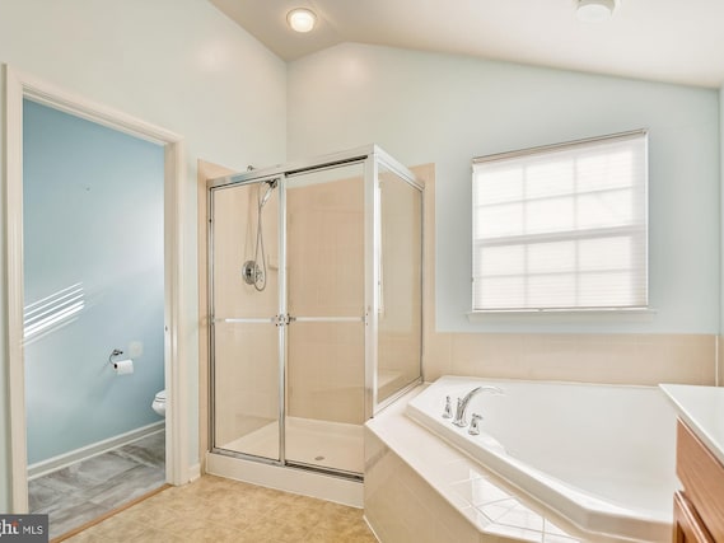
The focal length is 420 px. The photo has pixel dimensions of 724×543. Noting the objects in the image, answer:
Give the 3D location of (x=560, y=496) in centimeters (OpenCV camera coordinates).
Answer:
(55, 63, 118)

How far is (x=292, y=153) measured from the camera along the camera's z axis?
344 cm

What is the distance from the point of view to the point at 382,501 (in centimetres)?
181

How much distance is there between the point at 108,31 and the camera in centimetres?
212

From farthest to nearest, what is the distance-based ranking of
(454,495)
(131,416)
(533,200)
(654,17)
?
(131,416)
(533,200)
(654,17)
(454,495)

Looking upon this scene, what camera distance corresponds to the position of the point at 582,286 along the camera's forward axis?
2372 mm

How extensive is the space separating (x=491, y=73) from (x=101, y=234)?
2910 mm

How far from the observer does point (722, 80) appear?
2.06m

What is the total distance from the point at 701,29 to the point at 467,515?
81.6 inches

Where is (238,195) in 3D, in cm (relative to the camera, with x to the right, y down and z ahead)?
(-76, -47, 264)

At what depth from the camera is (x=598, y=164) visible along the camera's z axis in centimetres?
234

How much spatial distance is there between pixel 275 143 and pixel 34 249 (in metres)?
1.77

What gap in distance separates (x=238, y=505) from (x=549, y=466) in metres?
1.58

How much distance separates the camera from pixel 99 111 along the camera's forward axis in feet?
6.74

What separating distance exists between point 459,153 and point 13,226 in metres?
2.36

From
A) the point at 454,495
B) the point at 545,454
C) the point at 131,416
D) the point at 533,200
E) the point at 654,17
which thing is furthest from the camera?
the point at 131,416

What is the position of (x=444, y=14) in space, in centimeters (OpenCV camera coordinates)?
(44, -138, 227)

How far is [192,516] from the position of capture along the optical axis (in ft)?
6.87

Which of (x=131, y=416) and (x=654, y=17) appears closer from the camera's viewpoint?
(x=654, y=17)

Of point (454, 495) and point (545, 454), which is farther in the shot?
point (545, 454)

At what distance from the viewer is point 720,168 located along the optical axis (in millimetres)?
2137

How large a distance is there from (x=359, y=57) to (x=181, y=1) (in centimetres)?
120

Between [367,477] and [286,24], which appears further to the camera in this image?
[286,24]
